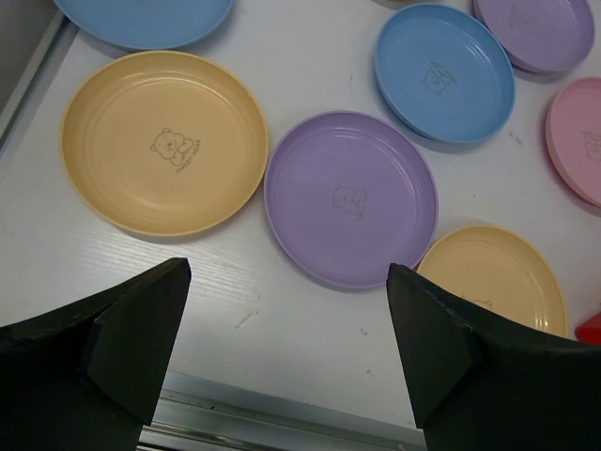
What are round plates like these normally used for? Serving or holding food
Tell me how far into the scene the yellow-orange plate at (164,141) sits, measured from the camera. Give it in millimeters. 389 millimetres
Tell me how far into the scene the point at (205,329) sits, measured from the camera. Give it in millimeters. 362 millimetres
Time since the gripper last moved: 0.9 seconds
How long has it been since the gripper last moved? 0.9 seconds
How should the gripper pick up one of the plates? Grip the plate by its raised rim and keep it level while lifting.
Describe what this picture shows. Several round plates in blue, yellow, purple and pink lie on a white surface, with two black gripper fingers in the foreground.
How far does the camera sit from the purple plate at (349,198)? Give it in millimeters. 422 millimetres
